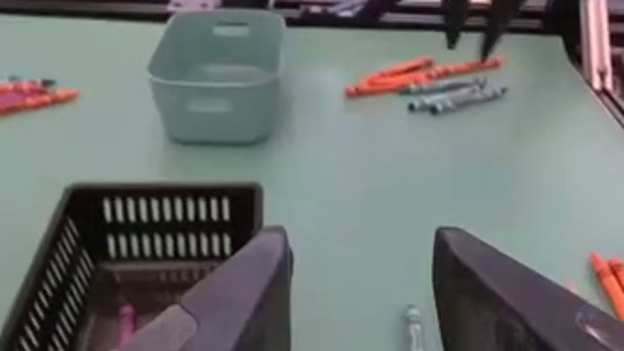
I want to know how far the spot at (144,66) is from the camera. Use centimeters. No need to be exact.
58

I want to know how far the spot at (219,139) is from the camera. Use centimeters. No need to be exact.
48

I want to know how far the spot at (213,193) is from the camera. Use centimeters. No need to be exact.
34

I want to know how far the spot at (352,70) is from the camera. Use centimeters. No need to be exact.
59

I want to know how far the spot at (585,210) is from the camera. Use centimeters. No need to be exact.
43

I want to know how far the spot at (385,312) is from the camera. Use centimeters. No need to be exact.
35

